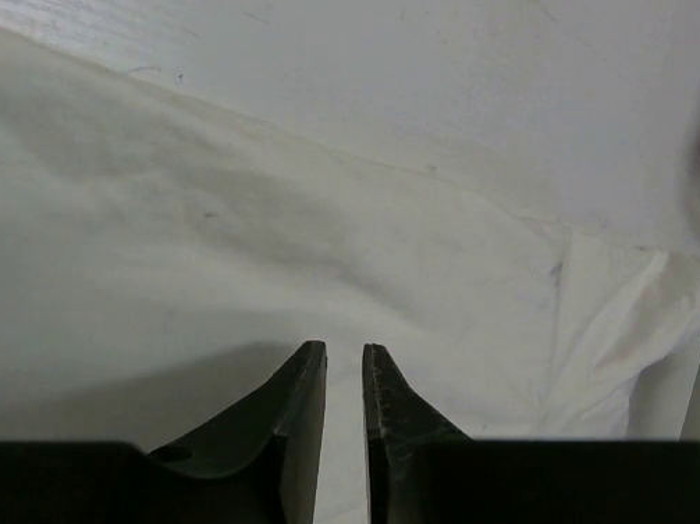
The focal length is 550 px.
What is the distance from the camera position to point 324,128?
0.165 m

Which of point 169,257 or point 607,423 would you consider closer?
point 169,257

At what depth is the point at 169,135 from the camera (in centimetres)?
13.2

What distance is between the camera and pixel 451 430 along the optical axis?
0.086 m

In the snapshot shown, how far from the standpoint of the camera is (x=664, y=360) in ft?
1.663

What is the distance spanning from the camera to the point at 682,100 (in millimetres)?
385

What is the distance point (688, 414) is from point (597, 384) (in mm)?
433

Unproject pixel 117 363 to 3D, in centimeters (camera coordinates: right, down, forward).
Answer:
(-5.7, 2.5, 13.3)

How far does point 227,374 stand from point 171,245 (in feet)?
0.138

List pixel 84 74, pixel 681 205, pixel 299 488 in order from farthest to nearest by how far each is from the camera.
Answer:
pixel 681 205 → pixel 84 74 → pixel 299 488

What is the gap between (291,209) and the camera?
0.161 metres

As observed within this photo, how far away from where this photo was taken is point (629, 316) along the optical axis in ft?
1.080

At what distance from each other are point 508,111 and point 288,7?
118mm

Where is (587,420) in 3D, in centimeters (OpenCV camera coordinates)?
(16.0, 10.6, 35.6)

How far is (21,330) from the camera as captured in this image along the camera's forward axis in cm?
11.7

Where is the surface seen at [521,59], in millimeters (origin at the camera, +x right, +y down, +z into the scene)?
(72, -85, 231)

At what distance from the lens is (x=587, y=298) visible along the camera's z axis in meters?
0.313

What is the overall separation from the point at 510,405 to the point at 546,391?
0.037 m

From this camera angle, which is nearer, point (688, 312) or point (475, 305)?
point (475, 305)

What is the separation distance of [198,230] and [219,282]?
0.016 m

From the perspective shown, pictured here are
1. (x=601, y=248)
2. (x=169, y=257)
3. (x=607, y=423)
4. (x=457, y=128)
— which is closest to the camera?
(x=169, y=257)

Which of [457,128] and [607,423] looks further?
[607,423]

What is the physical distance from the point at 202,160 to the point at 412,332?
0.110 metres
